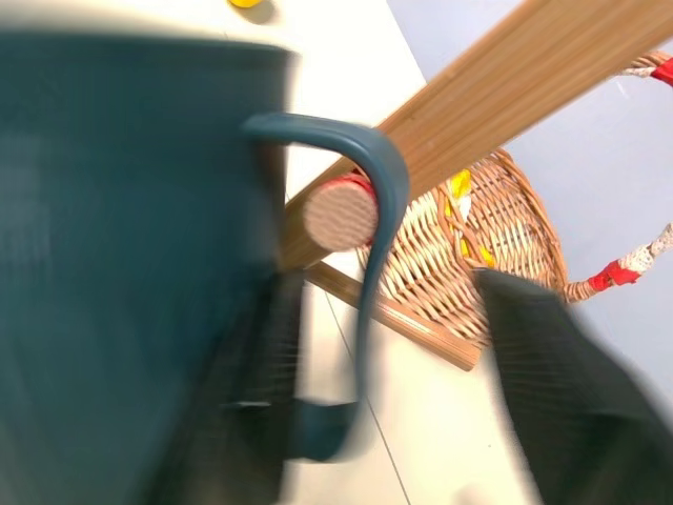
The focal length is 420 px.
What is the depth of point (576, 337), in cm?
7.0
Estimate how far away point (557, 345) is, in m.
0.07
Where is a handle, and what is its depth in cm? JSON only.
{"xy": [391, 189], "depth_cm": 7.9}
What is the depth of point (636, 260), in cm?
30.7
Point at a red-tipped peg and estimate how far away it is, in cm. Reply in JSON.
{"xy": [340, 214], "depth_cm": 8.6}
